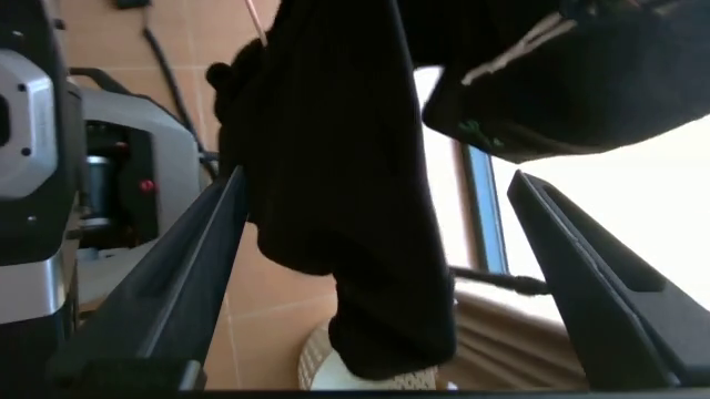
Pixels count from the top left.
- Give an estimate of the distance between the surface at (550, 329) and the surface at (445, 100).
a) 0.470 meters
b) 0.677 meters
c) 0.226 meters
d) 0.326 meters
- b
- What distance separates the surface at (465, 133) from the surface at (686, 40)?
a) 0.334 meters
b) 0.119 meters
c) 0.199 meters
d) 0.560 meters
- a
- From the camera, how far is the surface at (445, 100)?
a) 0.308 meters
b) 0.147 meters
c) 1.351 meters
d) 0.645 meters
- d
- how much deeper in the frame is the surface at (686, 40) than the surface at (39, 238)
a) 0.119 meters
b) 0.241 meters
- a
- What depth does the camera see the surface at (234, 365) at?
a) 2.175 meters
b) 1.165 meters
c) 0.624 meters
d) 4.061 meters
- b
- depth from camera for the surface at (465, 133)
a) 0.705 meters
b) 0.495 meters
- a
- From the camera, how far is the surface at (550, 329)?
a) 0.918 meters
b) 0.617 meters
- a
